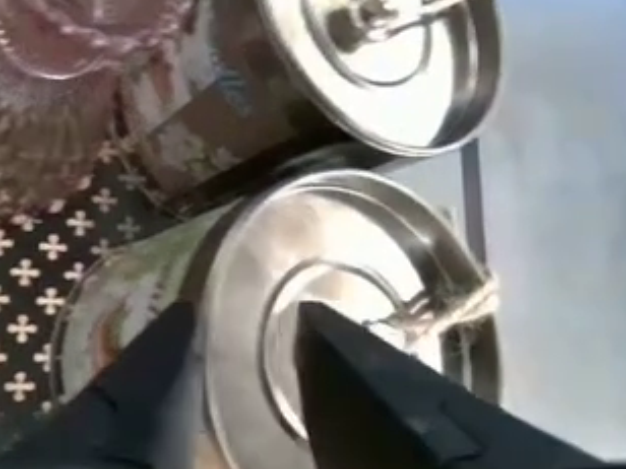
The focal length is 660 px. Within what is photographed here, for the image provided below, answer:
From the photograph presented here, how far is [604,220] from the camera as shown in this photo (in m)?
2.080

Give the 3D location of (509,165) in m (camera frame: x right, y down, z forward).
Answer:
(0.505, -0.185, 1.852)

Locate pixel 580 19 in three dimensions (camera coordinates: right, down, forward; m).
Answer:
(0.825, -0.682, 2.223)

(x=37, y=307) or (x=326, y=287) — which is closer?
(x=326, y=287)

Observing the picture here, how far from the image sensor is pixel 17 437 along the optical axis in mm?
163

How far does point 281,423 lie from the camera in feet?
0.371

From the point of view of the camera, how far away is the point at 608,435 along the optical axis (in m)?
1.894

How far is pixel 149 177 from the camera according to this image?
0.195 m

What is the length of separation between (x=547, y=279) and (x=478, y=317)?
1806mm

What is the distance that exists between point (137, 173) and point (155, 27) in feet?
0.285

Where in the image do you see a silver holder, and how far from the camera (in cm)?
(261, 283), 11.6 cm

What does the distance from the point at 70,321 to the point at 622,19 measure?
2.567 m

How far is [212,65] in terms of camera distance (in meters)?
0.151

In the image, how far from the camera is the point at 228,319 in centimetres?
11.0

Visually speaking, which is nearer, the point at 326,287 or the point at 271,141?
the point at 326,287

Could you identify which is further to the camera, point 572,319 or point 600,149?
point 600,149

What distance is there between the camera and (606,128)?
218.5cm

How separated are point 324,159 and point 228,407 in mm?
68
